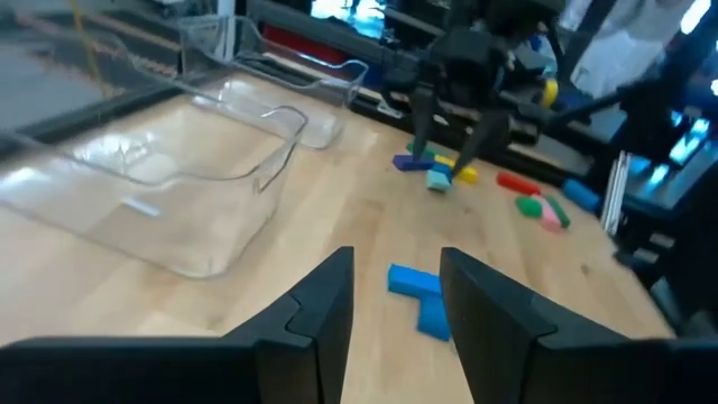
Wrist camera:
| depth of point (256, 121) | 54.5 cm |
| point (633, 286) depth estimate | 48.6 cm |
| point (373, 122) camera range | 68.6 cm |
